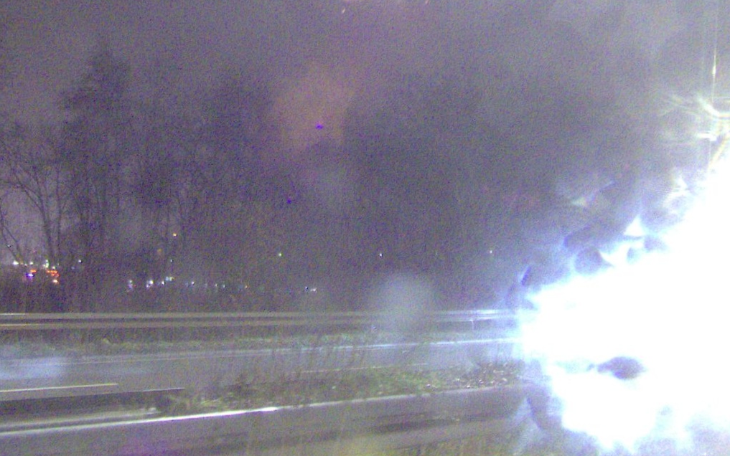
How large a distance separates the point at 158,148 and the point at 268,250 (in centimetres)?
1714

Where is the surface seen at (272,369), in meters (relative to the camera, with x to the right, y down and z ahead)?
(-0.53, 0.78, 3.99)

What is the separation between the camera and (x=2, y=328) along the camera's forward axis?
49.5 feet

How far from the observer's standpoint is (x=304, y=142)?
50.1m

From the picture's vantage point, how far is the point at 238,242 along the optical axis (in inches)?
825

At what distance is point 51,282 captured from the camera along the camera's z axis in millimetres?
16147

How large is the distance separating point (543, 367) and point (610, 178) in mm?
39826

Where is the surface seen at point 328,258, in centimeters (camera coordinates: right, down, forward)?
(-129, 99, 2402)

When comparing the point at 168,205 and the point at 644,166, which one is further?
the point at 644,166

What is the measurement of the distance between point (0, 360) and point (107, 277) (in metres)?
7.70

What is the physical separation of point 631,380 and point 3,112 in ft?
143

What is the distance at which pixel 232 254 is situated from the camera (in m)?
22.7

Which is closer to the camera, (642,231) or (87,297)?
(87,297)

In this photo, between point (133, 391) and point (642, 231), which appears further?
point (642, 231)

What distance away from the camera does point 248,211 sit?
2166cm

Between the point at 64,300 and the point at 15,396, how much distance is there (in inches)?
355

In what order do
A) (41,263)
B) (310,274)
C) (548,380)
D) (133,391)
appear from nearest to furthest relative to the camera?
1. (548,380)
2. (133,391)
3. (41,263)
4. (310,274)

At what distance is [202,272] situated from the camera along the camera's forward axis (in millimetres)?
21029

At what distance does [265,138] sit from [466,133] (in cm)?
2075

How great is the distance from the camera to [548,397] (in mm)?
5078

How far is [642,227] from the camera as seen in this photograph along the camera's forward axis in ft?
136

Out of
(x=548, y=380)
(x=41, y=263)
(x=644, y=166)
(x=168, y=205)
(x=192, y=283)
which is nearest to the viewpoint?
(x=548, y=380)

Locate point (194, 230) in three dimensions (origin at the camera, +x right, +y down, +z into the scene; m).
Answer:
(-5.54, 0.05, 22.40)
